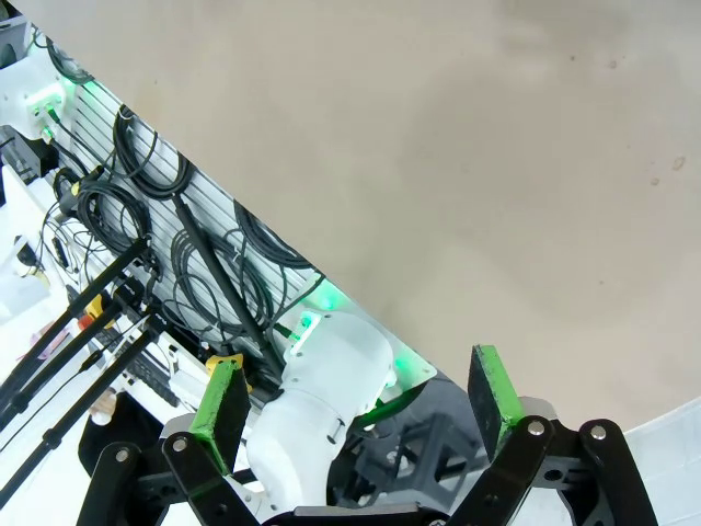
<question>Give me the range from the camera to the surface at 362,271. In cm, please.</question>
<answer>34.9 centimetres</answer>
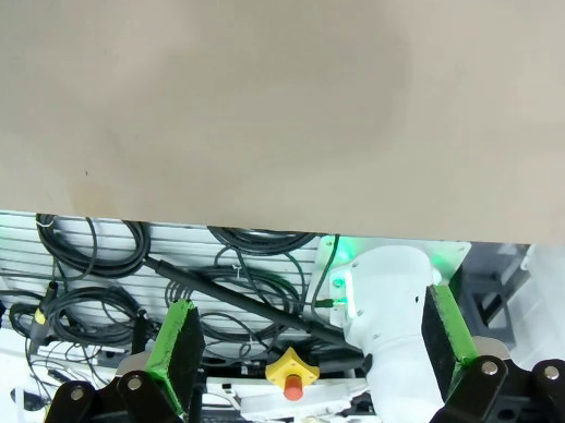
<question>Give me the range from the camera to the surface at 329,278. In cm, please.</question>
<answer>59.1 centimetres</answer>
